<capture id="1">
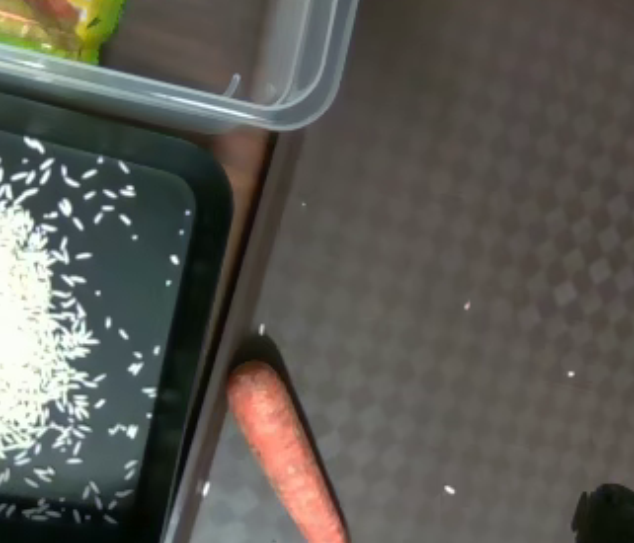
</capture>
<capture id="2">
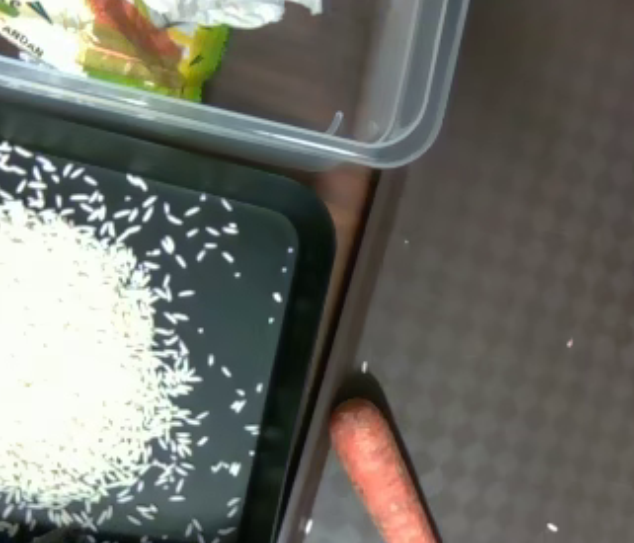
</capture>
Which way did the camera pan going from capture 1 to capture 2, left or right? left
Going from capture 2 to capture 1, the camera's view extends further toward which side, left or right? right
